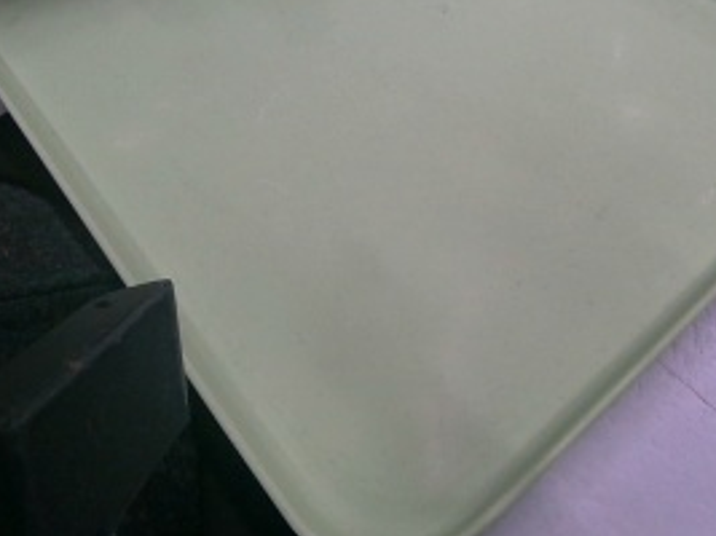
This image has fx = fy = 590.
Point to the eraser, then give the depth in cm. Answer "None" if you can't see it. None
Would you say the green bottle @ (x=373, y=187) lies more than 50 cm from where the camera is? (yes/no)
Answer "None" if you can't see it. None
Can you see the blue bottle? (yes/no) no
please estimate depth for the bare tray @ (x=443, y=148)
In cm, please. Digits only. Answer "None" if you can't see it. 22.4
